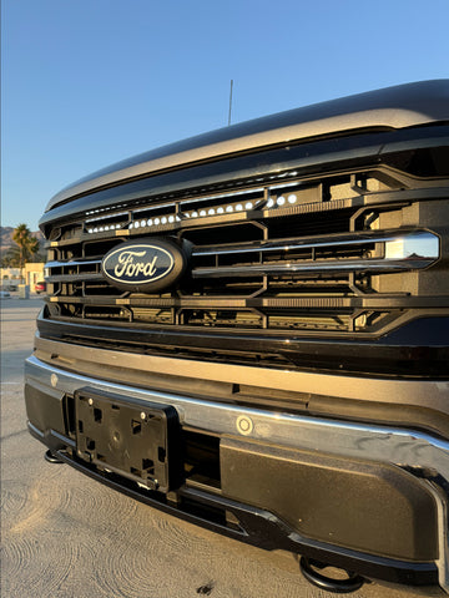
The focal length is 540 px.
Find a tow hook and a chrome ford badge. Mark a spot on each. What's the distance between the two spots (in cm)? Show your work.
Tow hook: at (329, 581), depth ≈ 118.7 cm
Chrome ford badge: at (144, 265), depth ≈ 134.1 cm
Offset across the image ≈ 82.6 cm
Depth offset = 134.1 − 118.7 = 15.4 cm
Straight-line distance = √(offset across the image² + depth offset²) = √(82.6² + 15.4²) = 84.0 cm
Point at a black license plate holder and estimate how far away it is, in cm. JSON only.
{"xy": [129, 437], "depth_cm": 133.2}
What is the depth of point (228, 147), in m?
1.26
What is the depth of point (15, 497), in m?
1.84
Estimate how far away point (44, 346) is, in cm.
173.0
